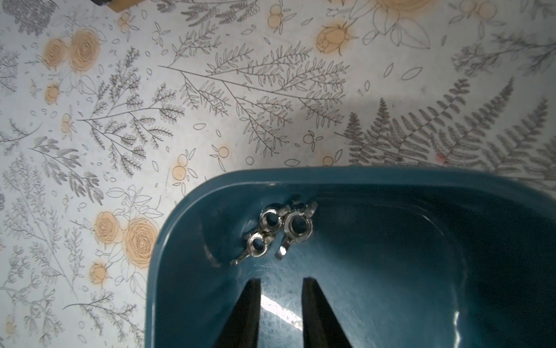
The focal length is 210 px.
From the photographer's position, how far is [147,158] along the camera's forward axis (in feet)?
0.592

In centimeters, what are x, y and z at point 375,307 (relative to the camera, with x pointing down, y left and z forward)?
(7.5, -5.9, 12.8)

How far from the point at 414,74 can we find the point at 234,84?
0.400ft

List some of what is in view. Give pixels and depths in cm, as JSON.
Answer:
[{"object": "box", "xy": [438, 259], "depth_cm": 12.0}]

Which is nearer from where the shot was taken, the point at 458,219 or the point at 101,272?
the point at 458,219

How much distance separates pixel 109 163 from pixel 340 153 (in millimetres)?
200

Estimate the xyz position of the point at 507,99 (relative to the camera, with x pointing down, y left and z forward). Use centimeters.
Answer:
(-3.9, -12.9, 11.6)

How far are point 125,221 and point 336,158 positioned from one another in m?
0.184

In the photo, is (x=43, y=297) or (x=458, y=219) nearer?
(x=458, y=219)

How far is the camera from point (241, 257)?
144 millimetres

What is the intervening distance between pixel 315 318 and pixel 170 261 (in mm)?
69

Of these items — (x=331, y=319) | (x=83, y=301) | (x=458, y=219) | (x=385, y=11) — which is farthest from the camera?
(x=83, y=301)

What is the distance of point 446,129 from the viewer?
4.84 inches

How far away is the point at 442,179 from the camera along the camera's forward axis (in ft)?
0.216

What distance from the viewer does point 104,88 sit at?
19.5cm

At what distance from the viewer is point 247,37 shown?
15.9cm

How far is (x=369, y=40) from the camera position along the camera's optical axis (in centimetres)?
13.6

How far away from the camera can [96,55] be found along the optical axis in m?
0.199
